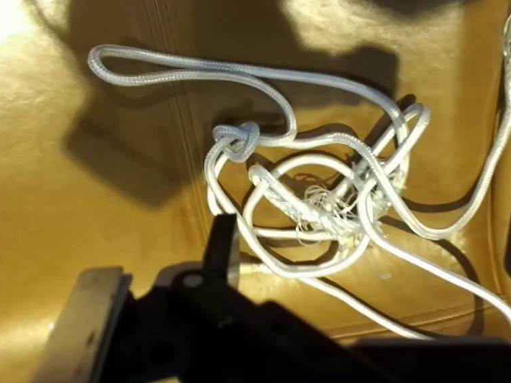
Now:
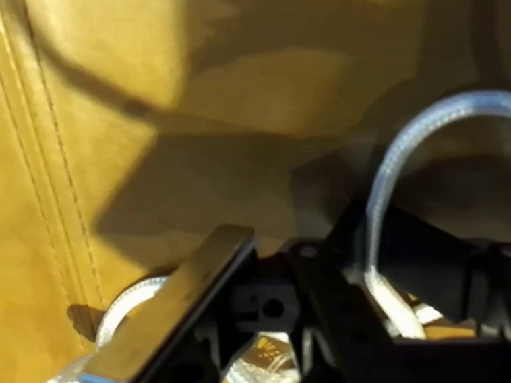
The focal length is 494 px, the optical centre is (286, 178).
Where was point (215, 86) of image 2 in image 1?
[262, 38]
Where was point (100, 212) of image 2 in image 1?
[211, 115]
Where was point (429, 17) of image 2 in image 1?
out of view
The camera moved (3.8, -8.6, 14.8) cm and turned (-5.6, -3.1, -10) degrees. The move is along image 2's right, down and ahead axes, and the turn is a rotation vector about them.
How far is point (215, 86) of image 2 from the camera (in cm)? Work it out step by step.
Match in image 1: (262, 38)
Lens distortion: small
Without the rotation = (262, 38) rotated by (5.6, 3.1, 10) degrees = (318, -15)
Shift in x = 318 - 215 = 103 px
Pixels from centre = 318 - 286 = 32 px
Depth = (focal length * move right - pixels from centre * move ahead) / shift = (494 * 3.8 - 32 * 14.8) / 103 = (1877.2 - 473.6) / 103 = 1403.6 / 103 = 13.6 cm
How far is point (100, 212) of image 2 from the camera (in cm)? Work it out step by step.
Match in image 1: (211, 115)
Lens distortion: small
Without the rotation = (211, 115) rotated by (5.6, 3.1, 10) degrees = (253, 56)
Shift in y = 56 - 212 = -156 px
Pixels from centre = 56 - 178 = -122 px
Depth = (focal length * move down - pixels from centre * move ahead) / shift = (494 * (-8.6) - (-122) * 14.8) / (-156) = (-4248.4 - (-1805.6)) / (-156) = -2442.8 / (-156) = 15.7 cm
